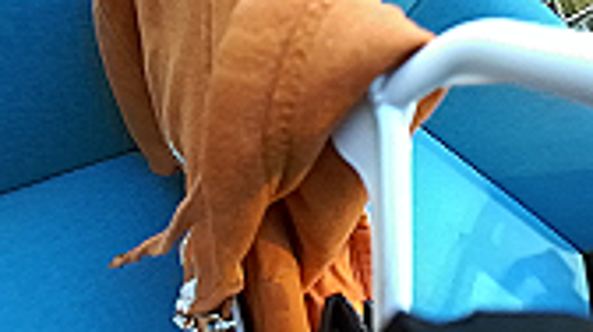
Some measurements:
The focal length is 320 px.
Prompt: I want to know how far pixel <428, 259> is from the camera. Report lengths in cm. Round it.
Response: 63 cm

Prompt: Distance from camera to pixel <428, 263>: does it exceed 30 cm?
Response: Yes

